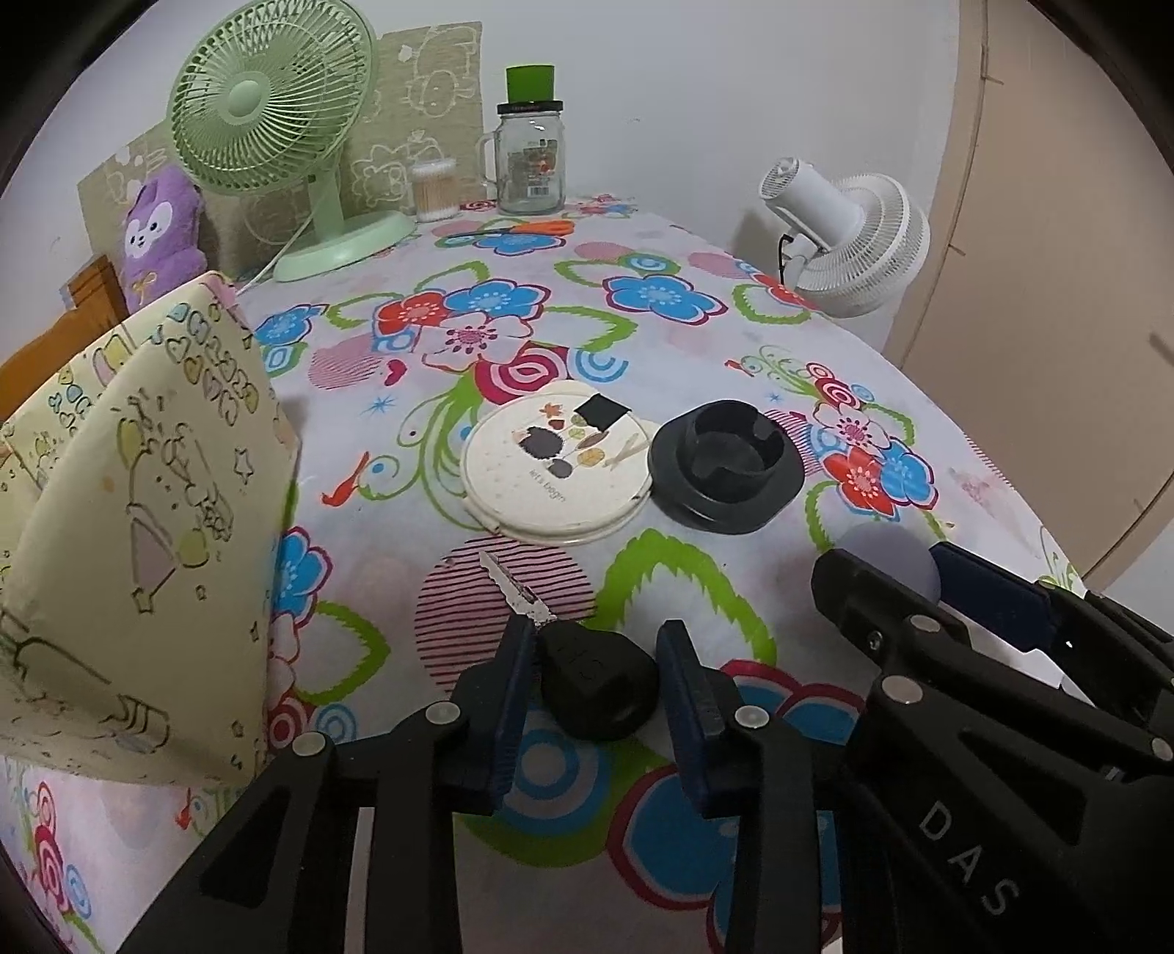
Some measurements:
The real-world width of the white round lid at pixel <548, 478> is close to 69 millimeters.
